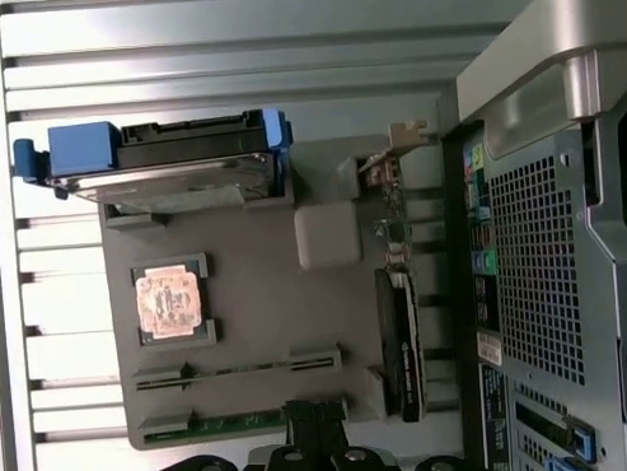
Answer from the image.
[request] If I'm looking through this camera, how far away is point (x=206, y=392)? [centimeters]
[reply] around 35.3 centimeters
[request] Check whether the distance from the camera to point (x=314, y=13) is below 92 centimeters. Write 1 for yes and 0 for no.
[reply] 1
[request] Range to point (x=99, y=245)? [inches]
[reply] around 14.3 inches
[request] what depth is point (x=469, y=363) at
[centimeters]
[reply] around 36.1 centimeters
